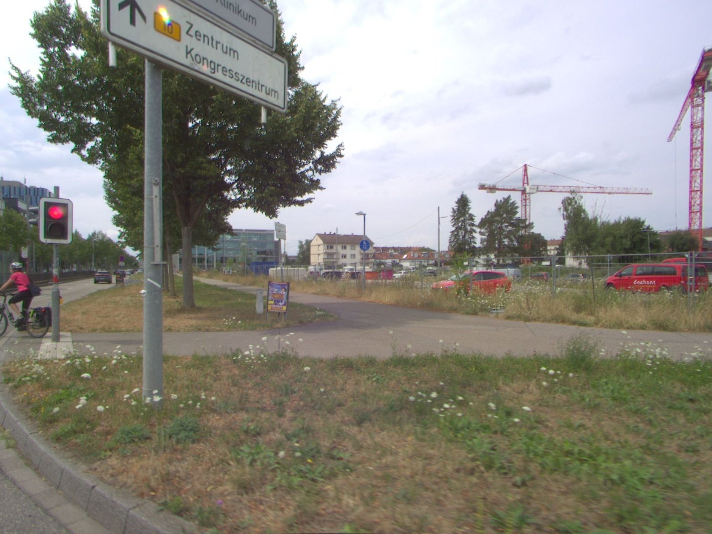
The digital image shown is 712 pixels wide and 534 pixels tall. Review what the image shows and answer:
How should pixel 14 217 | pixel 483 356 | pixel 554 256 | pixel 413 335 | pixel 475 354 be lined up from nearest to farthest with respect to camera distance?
pixel 483 356
pixel 475 354
pixel 413 335
pixel 554 256
pixel 14 217

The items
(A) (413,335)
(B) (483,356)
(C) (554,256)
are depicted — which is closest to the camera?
(B) (483,356)

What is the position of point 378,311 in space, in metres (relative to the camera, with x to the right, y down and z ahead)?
(0.83, 1.65, 16.66)

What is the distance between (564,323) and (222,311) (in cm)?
1138

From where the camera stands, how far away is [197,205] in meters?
16.3

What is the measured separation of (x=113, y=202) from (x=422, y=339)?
101ft

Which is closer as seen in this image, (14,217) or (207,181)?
(207,181)

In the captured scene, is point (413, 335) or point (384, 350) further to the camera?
point (413, 335)

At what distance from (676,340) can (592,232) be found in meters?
61.2

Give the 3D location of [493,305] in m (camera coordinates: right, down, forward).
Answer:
(5.30, 1.45, 17.22)

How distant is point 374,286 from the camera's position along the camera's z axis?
72.7 ft

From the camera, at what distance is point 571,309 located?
13.3m

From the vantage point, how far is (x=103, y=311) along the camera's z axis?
15631 mm

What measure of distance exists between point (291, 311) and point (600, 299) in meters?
10.0

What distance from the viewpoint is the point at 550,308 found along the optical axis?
1315cm

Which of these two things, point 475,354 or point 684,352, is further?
point 684,352

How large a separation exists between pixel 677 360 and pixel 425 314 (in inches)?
335

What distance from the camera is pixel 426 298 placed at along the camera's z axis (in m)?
18.0

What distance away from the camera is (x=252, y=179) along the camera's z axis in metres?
13.8

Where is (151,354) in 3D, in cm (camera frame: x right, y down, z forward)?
(-357, 147, 736)

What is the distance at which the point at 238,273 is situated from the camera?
2361 inches

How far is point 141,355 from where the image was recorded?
23.9 ft

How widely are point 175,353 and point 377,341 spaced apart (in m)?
4.40
